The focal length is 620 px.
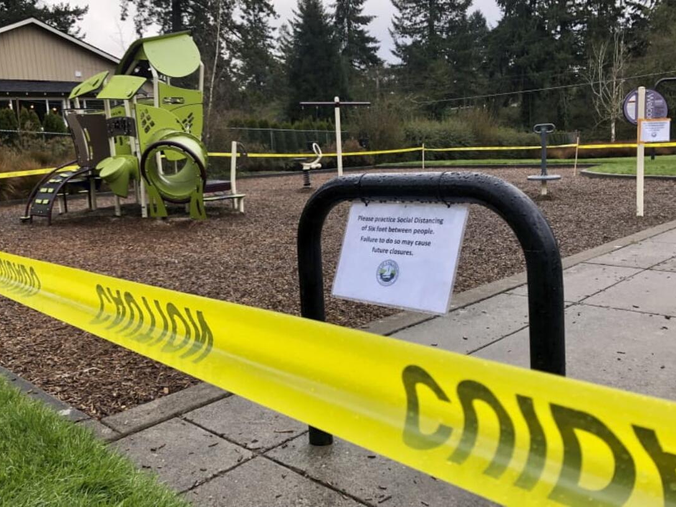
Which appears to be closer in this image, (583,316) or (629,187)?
(583,316)

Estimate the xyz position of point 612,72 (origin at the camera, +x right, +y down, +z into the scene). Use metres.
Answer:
(17.55, -11.54, 40.06)

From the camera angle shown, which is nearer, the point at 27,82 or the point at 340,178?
the point at 340,178

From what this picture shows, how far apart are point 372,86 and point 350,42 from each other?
7573 mm

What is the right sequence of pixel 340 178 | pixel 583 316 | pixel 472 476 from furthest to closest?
pixel 583 316
pixel 340 178
pixel 472 476

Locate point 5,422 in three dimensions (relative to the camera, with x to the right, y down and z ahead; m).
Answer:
(-1.56, 0.79, 2.86)

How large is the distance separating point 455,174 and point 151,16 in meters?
39.0

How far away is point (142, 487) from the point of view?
2.37 meters

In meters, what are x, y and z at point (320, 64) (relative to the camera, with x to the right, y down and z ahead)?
(-1.39, -15.03, 49.20)

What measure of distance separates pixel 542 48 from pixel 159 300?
55.1m

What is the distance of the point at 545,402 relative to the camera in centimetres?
139

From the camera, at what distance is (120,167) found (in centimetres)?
1011

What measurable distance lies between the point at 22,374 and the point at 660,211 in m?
9.36

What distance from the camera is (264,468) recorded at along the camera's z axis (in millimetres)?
2606

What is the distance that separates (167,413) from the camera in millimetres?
3143

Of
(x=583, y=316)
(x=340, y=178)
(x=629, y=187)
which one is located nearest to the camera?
(x=340, y=178)

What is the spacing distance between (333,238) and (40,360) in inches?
193

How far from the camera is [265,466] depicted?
2622mm

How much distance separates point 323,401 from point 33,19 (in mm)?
29986

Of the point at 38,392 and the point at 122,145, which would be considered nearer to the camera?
the point at 38,392

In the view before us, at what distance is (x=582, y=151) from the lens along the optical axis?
96.0 ft

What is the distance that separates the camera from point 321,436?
2.77 metres

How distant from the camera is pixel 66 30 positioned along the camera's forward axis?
3879 cm
